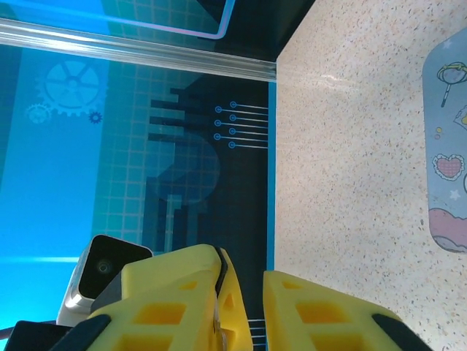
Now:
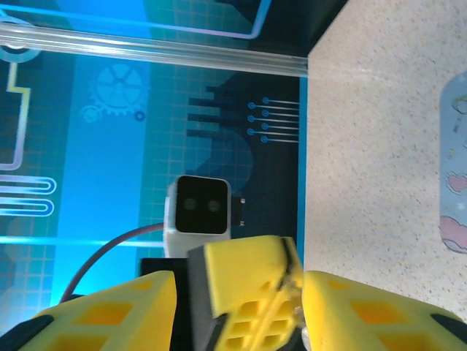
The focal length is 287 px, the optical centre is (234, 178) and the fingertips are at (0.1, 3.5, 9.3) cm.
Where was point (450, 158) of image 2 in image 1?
[438, 138]
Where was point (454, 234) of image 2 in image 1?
[448, 229]
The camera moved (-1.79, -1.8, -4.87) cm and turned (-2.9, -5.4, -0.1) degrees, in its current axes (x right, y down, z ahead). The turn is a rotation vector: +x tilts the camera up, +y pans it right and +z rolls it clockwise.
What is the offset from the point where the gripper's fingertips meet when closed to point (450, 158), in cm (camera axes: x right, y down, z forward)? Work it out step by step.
In image 1: (438, 138)
Lens distortion: small
Corrected for the turn = (438, 138) rotated by (2.9, 5.4, 0.1) degrees = (484, 120)
Disparity in y = 120 - 158 = -38 px
Pixels from centre = 120 - 178 = -58 px
Depth = (focal length * move down - pixels from centre * move ahead) / disparity = (287 * (-1.8) - (-58) * (-4.87)) / (-38) = (-516.6 - 282.46) / (-38) = -799.06 / (-38) = 21.0 cm
Right of the camera ~ 16.1 cm
Down from the camera ~ -1.5 cm
Offset = (right, down, depth) - fingertips = (16.1, -1.5, 21.0) - (0.1, 3.5, 9.3) = (16.0, -5.0, 11.7) cm
Would closing now pinch that exact spot? no
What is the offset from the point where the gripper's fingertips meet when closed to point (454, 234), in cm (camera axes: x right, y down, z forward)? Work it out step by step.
In image 1: (448, 229)
Lens distortion: small
Corrected for the turn = (448, 229) rotated by (2.9, 5.4, 0.1) degrees = (491, 218)
Disparity in x = 491 - 454 = 37 px
Pixels from centre = 491 - 234 = 257 px
Depth = (focal length * move right - pixels from centre * move ahead) / disparity = (287 * (-1.79) - 257 * (-4.87)) / 37 = (-513.73 - (-1251.59)) / 37 = 737.86 / 37 = 19.9 cm
Right of the camera ~ 15.5 cm
Down from the camera ~ 3.9 cm
Offset = (right, down, depth) - fingertips = (15.5, 3.9, 19.9) - (0.1, 3.5, 9.3) = (15.4, 0.4, 10.6) cm
Would closing now pinch that exact spot? no
